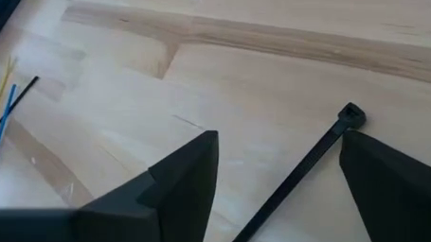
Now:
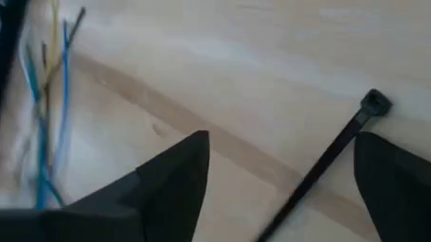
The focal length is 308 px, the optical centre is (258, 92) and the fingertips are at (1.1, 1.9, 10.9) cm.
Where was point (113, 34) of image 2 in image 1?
[58, 110]
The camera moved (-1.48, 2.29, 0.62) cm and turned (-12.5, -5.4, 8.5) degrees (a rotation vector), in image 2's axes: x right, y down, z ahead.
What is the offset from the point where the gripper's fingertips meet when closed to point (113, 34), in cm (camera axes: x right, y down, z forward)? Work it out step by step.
Match in image 1: (58, 110)
Lens distortion: small
Without the rotation = (58, 110) rotated by (12.5, 5.4, -8.5) degrees = (96, 69)
Shift in y = 69 - 34 = 35 px
Pixels from centre = 69 - 92 = -23 px
Depth = (focal length * move down - pixels from centre * move ahead) / shift = (308 * 2.29 - (-23) * 0.62) / 35 = (705.32 - (-14.26)) / 35 = 719.58 / 35 = 20.6 cm
Right of the camera = (x - centre x) * depth / focal length = (113 - 258) * 20.6 / 308 = -9.7 cm
Down from the camera = (y - centre y) * depth / focal length = (34 - 92) * 20.6 / 308 = -3.9 cm
From the fingertips = (right, down, depth) - fingertips = (-9.7, -3.9, 20.6) - (1.1, 1.9, 10.9) = (-10.8, -5.8, 9.7) cm
Between the fingers? no
